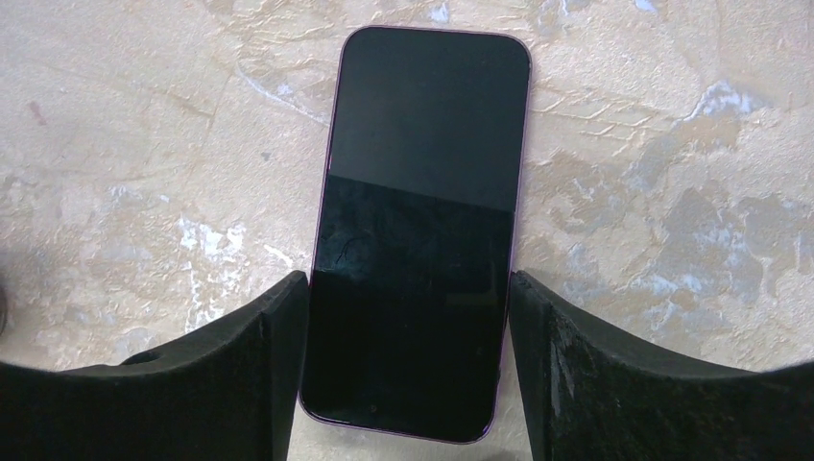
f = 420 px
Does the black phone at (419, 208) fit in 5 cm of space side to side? No
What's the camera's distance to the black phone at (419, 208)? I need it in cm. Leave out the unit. 15
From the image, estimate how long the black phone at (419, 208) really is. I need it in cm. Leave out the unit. 15
